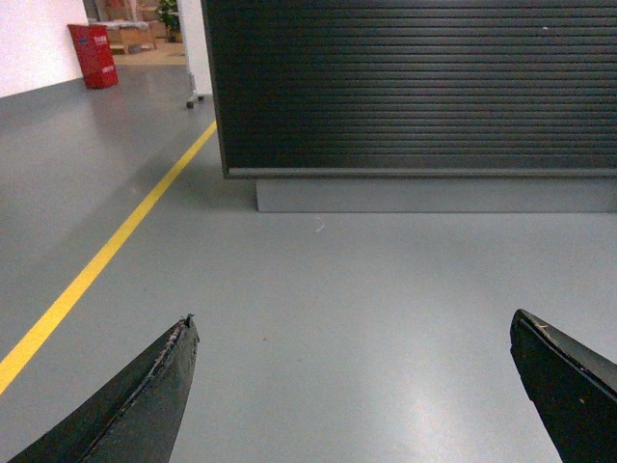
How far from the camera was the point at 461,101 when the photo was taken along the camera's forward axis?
113.6cm

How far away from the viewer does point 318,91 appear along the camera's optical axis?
1128 millimetres

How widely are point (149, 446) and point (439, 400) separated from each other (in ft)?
2.489

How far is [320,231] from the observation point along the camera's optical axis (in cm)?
127.2

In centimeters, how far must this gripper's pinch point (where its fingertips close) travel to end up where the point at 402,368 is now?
76.0

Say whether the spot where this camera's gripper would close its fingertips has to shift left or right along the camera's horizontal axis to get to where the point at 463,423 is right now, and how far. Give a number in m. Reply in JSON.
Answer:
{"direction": "right", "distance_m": 0.256}

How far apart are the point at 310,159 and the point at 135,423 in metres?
1.188

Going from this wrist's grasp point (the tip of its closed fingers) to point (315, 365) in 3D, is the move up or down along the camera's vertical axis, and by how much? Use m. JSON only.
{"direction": "down", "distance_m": 0.242}

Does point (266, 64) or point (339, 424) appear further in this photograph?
point (266, 64)

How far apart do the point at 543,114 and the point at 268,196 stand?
899 millimetres

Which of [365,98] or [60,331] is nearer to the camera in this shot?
[60,331]

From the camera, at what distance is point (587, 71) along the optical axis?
1094 millimetres

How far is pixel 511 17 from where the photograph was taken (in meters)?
1.030

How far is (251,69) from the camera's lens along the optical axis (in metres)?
1.107

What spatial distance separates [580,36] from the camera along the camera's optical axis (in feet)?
3.448

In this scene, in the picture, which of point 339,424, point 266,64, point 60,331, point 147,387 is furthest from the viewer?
point 266,64

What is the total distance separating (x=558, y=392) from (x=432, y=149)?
3.949 ft

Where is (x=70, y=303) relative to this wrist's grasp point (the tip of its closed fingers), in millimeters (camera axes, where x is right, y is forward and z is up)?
(-631, 865, -141)

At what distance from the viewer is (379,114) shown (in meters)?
1.156

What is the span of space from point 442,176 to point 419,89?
28.5 centimetres

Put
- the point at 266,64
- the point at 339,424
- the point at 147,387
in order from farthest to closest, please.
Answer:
the point at 266,64, the point at 339,424, the point at 147,387

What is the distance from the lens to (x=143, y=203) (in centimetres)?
143.3

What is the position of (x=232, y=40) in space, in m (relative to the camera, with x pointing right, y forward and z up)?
(-0.236, 1.072, 0.556)

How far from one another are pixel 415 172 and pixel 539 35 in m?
0.493

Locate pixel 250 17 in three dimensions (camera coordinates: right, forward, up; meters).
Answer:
(-0.183, 1.043, 0.602)

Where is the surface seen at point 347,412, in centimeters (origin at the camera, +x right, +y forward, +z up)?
(5.6, 71.5, -32.4)
